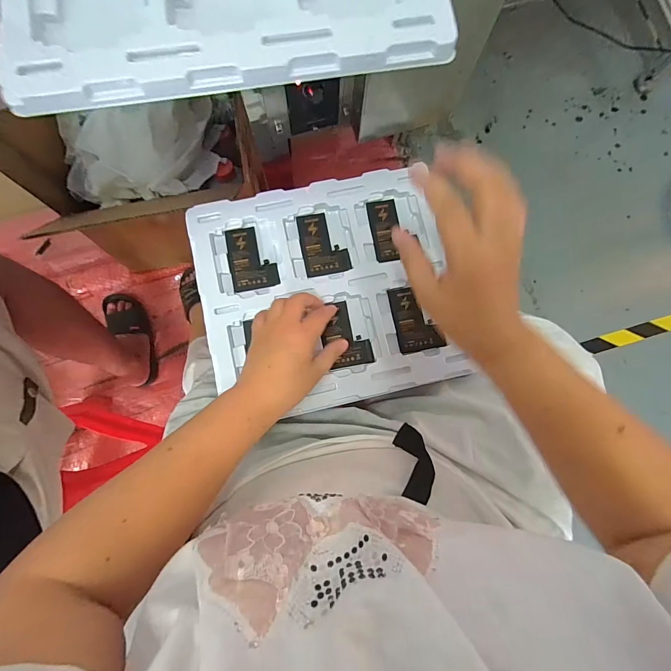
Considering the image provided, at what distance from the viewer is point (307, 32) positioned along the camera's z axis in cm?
24.8

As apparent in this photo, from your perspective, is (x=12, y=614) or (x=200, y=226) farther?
(x=200, y=226)

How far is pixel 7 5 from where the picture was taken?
0.244 meters

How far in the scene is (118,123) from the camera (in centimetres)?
67.0

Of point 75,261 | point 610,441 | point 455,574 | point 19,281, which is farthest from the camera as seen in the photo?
point 75,261

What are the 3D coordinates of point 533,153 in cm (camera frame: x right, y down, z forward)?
(61.9, -56.9, 111.1)

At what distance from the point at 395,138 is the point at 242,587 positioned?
1114mm

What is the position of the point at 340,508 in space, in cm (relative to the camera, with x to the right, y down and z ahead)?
(0.3, 10.6, 21.8)

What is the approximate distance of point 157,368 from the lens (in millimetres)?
974

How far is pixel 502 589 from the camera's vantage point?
0.177 m

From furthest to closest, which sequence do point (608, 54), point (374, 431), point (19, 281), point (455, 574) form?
1. point (608, 54)
2. point (19, 281)
3. point (374, 431)
4. point (455, 574)

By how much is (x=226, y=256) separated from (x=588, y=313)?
1.097 m

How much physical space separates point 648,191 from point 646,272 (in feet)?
0.796

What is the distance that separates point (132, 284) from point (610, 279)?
4.493 feet

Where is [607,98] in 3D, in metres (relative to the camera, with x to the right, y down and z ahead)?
(0.860, -0.750, 1.125)

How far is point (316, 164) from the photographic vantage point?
1.037 m

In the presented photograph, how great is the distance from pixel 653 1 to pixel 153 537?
1.743 meters

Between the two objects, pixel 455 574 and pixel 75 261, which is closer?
pixel 455 574

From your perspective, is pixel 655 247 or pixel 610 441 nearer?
pixel 610 441

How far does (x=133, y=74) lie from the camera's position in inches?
9.56

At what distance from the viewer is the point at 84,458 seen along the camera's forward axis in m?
0.945

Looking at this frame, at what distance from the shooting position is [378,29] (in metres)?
0.251

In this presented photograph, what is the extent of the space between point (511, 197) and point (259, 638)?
0.898ft
